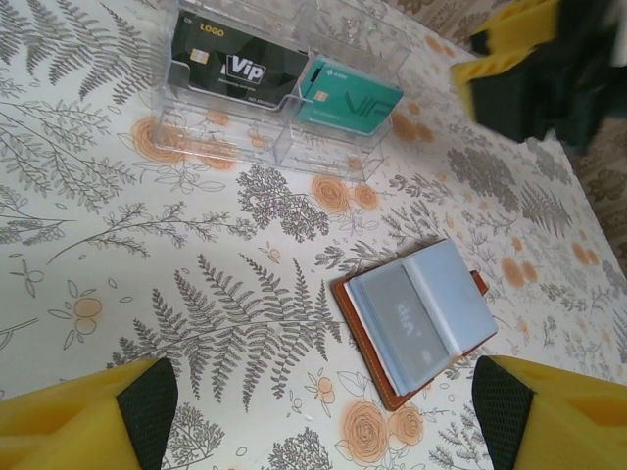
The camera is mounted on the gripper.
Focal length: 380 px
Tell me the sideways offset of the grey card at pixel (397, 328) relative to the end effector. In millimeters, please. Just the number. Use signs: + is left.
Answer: -61
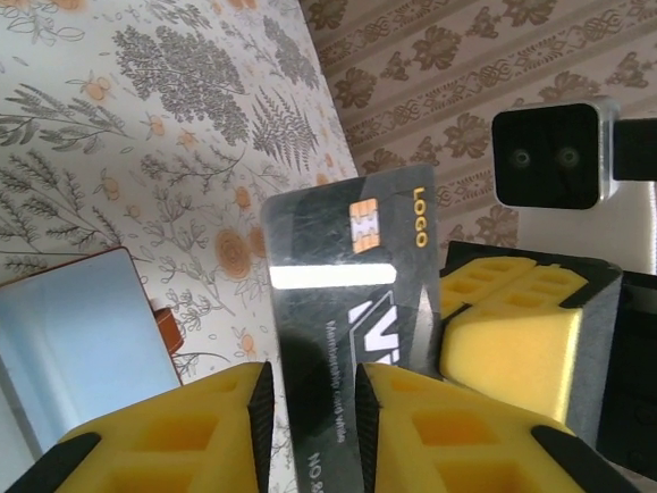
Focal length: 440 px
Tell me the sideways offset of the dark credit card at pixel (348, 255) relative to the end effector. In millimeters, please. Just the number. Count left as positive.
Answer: -7
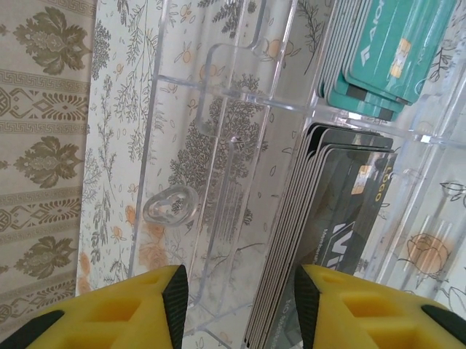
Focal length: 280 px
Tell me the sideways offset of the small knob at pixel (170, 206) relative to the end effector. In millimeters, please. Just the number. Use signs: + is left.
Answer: 60
